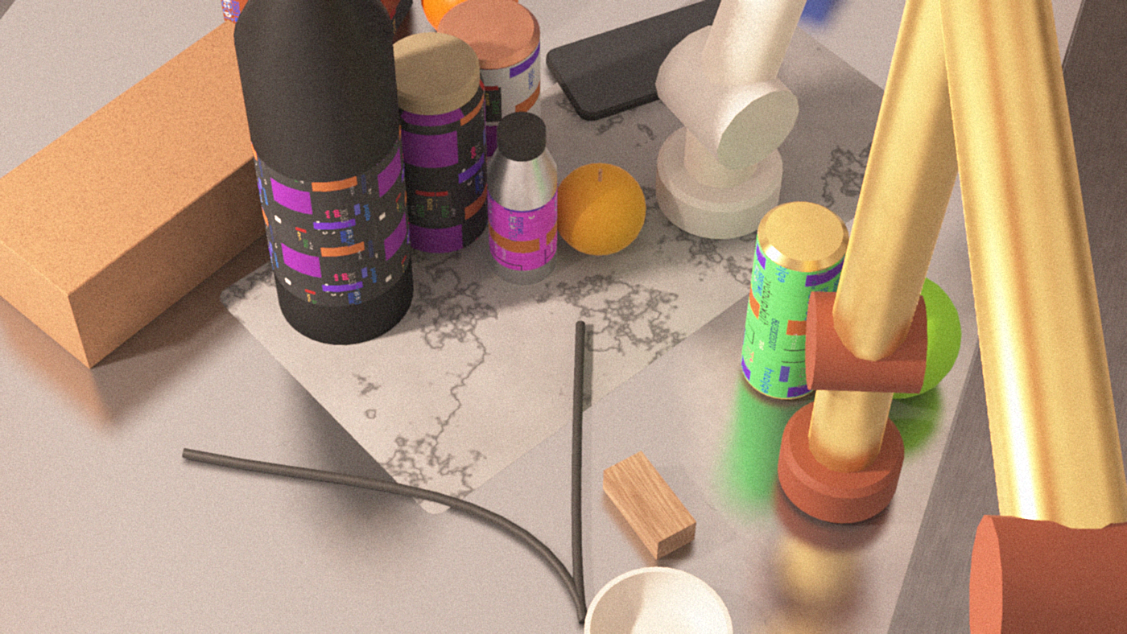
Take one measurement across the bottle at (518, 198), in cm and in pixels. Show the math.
Physical size ≈ 4.3 cm
Opposite edges: (488, 198), (556, 198)
Size in the image = 556 − 488 = 68 px
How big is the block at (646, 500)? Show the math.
Physical size ≈ 6.3 cm
Opposite edges: (618, 462), (680, 546)
Size in the image = √((680 − 618)² + (546 − 462)²) = 104 px
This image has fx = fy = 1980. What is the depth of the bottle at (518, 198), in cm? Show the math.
Depth = focal length × physical size / size in the image = 1980 × 4.3 / 68 = 125.2 cm
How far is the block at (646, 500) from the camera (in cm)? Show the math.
Depth = focal length × physical size / size in the image = 1980 × 6.3 / 104 = 119.9 cm
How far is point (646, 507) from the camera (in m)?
1.17
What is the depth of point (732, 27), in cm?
121.1
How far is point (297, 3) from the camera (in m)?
1.06
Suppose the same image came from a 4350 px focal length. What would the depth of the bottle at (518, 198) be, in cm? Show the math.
Depth = focal length × physical size / size in the image = 4350 × 4.3 / 68 = 275.1 cm
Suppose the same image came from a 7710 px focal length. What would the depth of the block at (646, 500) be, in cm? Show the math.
Depth = focal length × physical size / size in the image = 7710 × 6.3 / 104 = 467.0 cm
